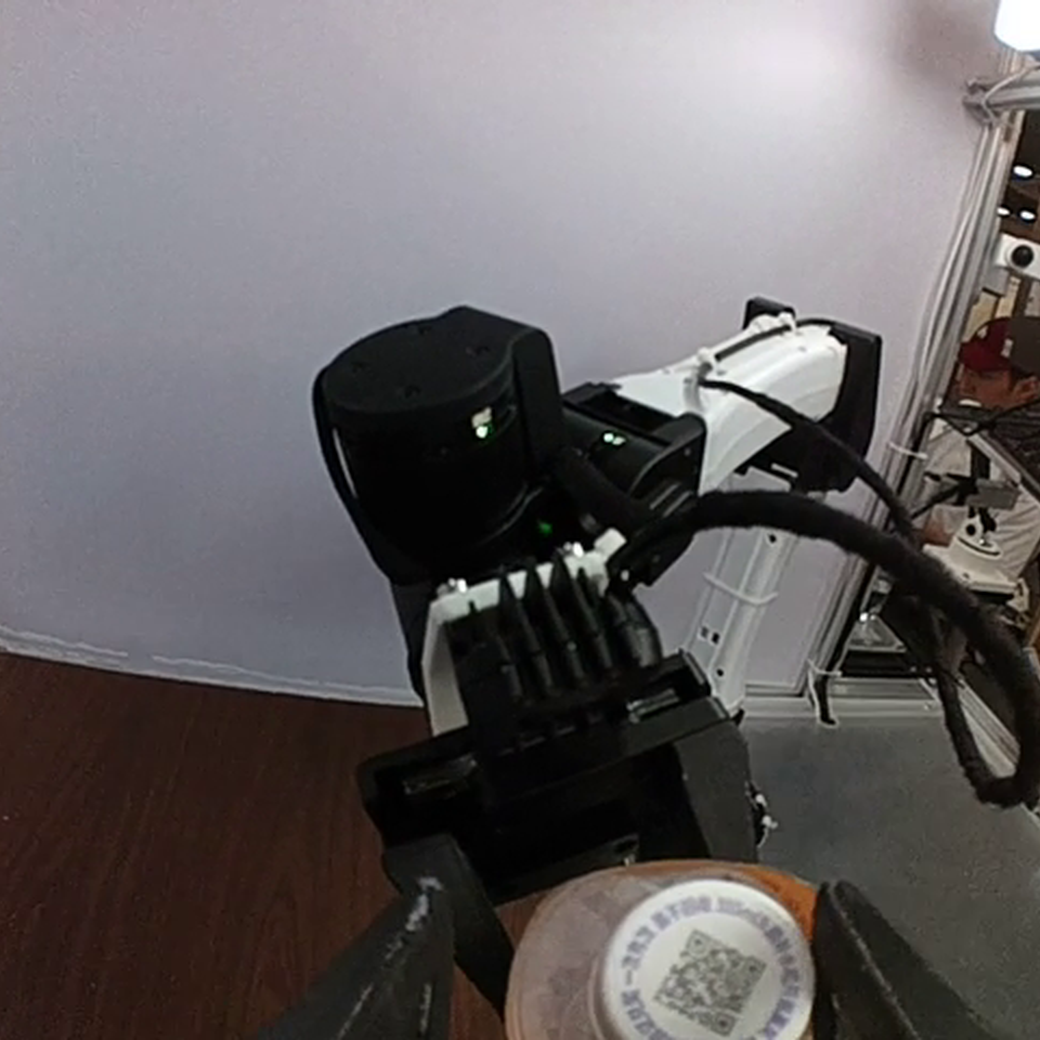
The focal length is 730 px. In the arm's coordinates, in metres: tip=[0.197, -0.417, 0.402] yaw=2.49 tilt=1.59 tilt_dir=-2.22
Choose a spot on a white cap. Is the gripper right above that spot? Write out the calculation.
White cap: at (707, 963)
Going straight down, the gripper lands at: (632, 920)
Offset right in the image ≈ 0.009 m
Offset up in the image ≈ -0.010 m
Image right, in the arm's axes = (cos(yaw), sin(yaw)) = (cos(2.49), sin(2.49)) = (-0.795, 0.606)
Image up, in the arm's axes = (-sin(yaw), cos(yaw)) = (-0.606, -0.795)
Move = offset right × image right + offset up × image up = 0.009 × (-0.795, 0.606) + (-0.010) × (-0.606, -0.795) = (-0.001, 0.013) m
Target = tip + move = (0.197, -0.417) + (-0.001, 0.013) = (0.196, -0.404) m
Length of the move = √((-0.001)² + 0.013²) = 0.013 m
Lined up (within 0.02 m)? 0.013 < 0.02, so yes
